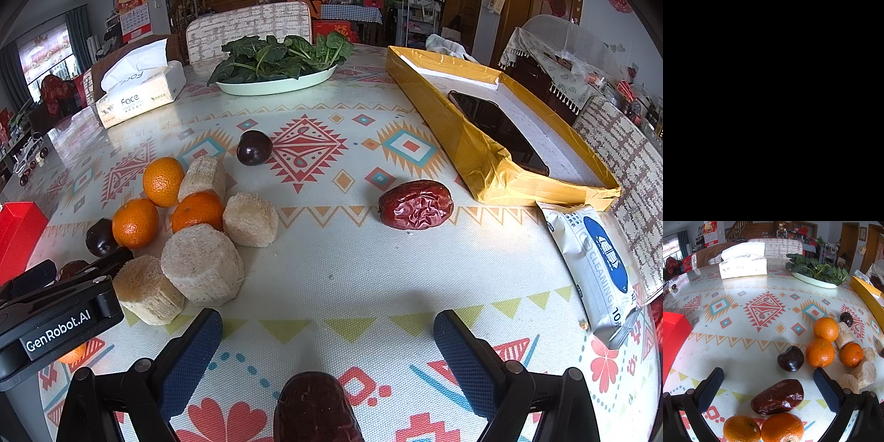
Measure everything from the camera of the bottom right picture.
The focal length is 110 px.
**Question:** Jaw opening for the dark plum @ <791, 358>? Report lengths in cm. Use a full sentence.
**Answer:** The real width of the dark plum @ <791, 358> is roughly 2.7 cm.

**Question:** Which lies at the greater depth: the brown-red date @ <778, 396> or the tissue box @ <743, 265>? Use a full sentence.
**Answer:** In terms of distance to the camera, between the brown-red date @ <778, 396> and the tissue box @ <743, 265> the larger belongs to the tissue box.

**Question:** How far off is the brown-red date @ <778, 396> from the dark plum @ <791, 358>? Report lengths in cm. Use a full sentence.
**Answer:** The dark plum @ <791, 358> and the brown-red date @ <778, 396> are 4.0 cm apart.

